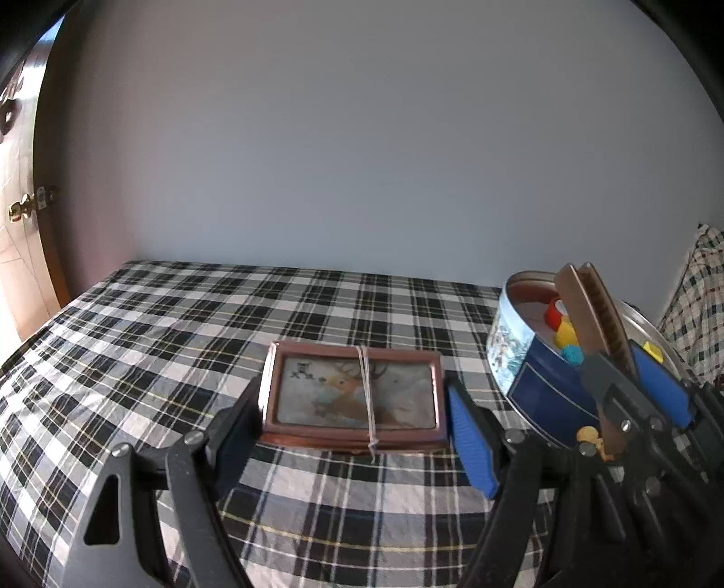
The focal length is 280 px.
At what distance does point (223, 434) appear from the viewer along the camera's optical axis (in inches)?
2.79

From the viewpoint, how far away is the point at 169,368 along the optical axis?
21.4 cm

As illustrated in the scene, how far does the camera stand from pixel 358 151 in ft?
1.104

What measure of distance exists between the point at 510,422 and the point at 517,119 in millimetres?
390

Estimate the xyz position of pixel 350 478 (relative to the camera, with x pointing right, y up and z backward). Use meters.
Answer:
(-0.002, -0.105, -0.149)

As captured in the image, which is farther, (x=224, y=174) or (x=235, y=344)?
(x=224, y=174)

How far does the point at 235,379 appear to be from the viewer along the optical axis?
21.4cm

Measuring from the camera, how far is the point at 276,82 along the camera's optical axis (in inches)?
11.36

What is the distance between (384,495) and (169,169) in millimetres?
541

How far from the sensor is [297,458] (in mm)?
158

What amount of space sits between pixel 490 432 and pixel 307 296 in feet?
0.972

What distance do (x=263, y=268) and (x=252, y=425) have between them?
0.366 m

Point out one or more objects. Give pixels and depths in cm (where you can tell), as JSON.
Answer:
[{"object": "plaid pillow", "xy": [701, 308]}, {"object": "round blue tin", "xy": [533, 379], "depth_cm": 17.2}, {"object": "wooden door", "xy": [22, 204]}]

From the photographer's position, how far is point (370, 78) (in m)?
0.279

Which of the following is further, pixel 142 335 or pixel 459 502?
pixel 142 335

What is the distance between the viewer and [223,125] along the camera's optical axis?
1.062 ft

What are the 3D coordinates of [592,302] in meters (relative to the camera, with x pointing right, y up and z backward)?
(0.106, 0.003, -0.090)

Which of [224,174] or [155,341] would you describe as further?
[224,174]
